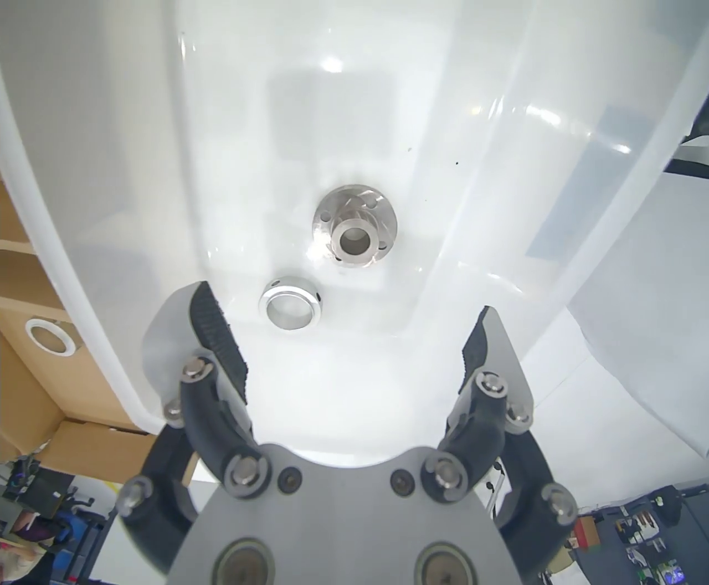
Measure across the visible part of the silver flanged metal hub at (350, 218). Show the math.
Real size ≈ 5.5 cm
Edge pixels: (328, 194), (383, 256)
Size in the image = √((383 - 328)² + (256 - 194)²) = 83 px
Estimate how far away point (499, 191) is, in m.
0.165
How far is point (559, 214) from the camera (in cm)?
17.3
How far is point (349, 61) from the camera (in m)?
0.129
